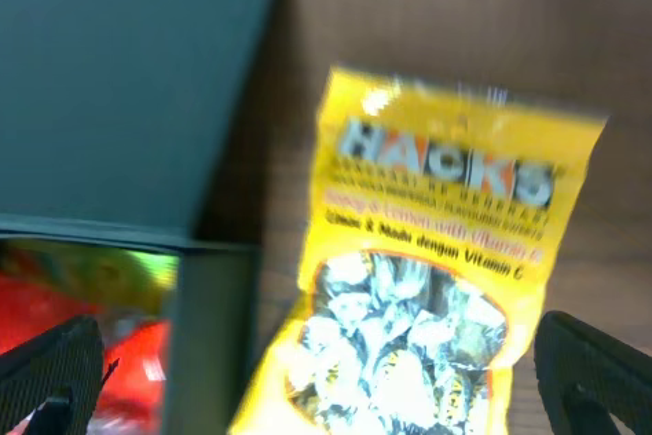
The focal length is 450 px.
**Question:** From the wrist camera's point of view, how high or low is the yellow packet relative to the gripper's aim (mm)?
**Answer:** 3 millimetres up.

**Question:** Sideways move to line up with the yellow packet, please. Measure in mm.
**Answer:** 54 millimetres right.

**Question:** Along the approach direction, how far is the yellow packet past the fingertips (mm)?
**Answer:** Roughly 91 millimetres.

